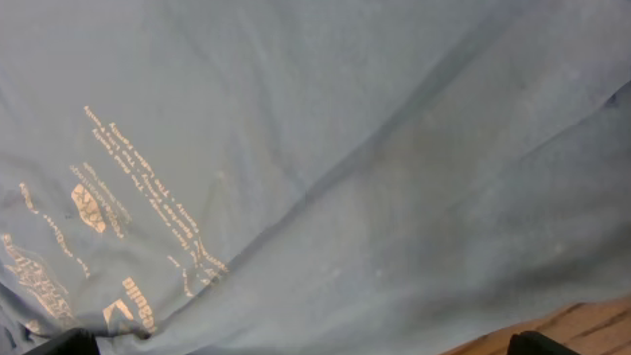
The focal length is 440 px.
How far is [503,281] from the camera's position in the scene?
18.7 cm

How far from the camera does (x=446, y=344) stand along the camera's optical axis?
0.21 metres

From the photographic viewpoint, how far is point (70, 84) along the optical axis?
11.08 inches

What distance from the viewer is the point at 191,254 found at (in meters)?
0.27

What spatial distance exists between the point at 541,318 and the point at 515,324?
0.036 ft

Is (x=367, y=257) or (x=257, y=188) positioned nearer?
(x=367, y=257)

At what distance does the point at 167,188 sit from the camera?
26.7cm

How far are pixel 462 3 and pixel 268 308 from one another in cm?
18.4

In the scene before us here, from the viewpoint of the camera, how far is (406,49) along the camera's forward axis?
0.591 feet

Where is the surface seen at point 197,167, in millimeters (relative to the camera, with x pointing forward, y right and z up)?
(250, -69, 6)

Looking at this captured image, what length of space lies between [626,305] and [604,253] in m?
0.02

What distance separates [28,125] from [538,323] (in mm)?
349

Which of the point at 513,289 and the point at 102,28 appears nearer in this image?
the point at 513,289

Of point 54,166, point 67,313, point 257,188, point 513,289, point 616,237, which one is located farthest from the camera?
point 67,313

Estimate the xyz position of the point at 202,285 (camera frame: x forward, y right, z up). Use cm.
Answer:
(27.2, -7.2, -6.9)

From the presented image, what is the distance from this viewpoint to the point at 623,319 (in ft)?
0.56

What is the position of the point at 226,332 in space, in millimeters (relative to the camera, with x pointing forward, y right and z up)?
(274, -57, -100)

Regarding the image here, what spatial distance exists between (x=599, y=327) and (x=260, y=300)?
0.542ft

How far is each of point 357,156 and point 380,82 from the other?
0.04 metres

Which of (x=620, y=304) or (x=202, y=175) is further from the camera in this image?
(x=202, y=175)

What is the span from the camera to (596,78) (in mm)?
154

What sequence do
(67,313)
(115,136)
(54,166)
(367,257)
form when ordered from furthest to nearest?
(67,313) > (54,166) > (115,136) > (367,257)

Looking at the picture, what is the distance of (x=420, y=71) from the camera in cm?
18.0
